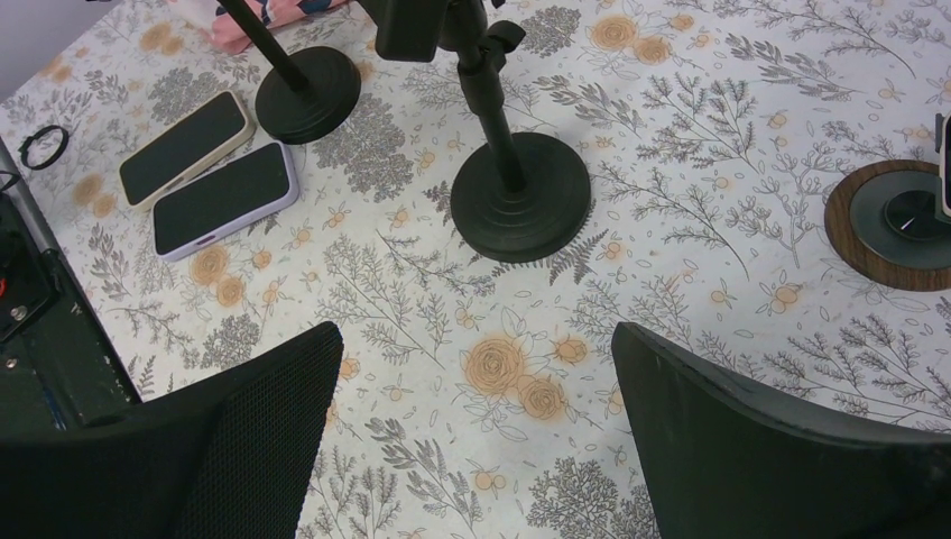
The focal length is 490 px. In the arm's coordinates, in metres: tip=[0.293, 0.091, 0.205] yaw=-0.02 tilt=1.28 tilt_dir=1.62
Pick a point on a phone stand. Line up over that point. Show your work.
Phone stand: at (886, 219)
Spot straight below the gripper: (551, 413)
Offset right in the picture ≈ 0.226 m
Offset up in the picture ≈ 0.113 m
Picture right, in the arm's axes = (cos(yaw), sin(yaw)) = (cos(-0.02), sin(-0.02)) = (1.000, -0.020)
Picture up, in the arm's axes = (-sin(yaw), cos(yaw)) = (0.020, 1.000)
Move = offset right × picture right + offset up × picture up = 0.226 × (1.000, -0.020) + 0.113 × (0.020, 1.000) = (0.228, 0.108) m
Target = tip + move = (0.293, 0.091) + (0.228, 0.108) = (0.521, 0.199) m
Length of the move = √(0.228² + 0.108²) = 0.252 m
Lined up before the move (within 0.02 m)? 0.252 ≥ 0.02, so no
